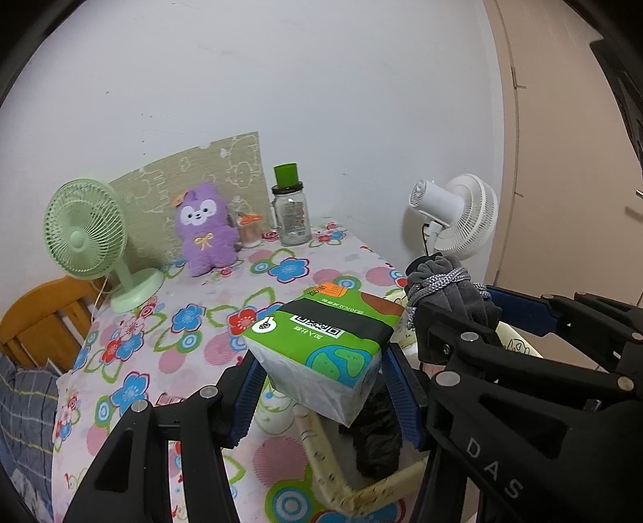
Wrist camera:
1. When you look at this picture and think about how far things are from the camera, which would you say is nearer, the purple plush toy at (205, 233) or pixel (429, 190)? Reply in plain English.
That's the purple plush toy at (205, 233).
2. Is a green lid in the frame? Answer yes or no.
Yes.
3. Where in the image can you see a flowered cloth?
(160, 354)
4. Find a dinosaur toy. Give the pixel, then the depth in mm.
This image doesn't seem to have a dinosaur toy in it.
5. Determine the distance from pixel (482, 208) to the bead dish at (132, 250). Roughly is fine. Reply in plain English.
I can't answer that: there isn't a bead dish in the photo.
